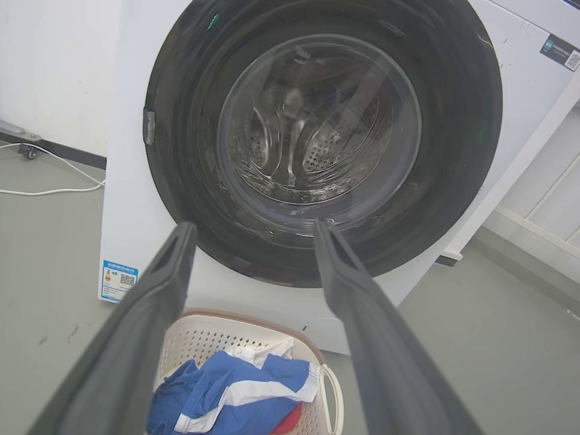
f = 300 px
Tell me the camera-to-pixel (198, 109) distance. About 15.6 inches.
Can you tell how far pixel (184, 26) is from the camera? About 13.1 inches.
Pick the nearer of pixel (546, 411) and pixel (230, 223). Pixel (230, 223).
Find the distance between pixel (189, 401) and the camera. About 16.8 inches.
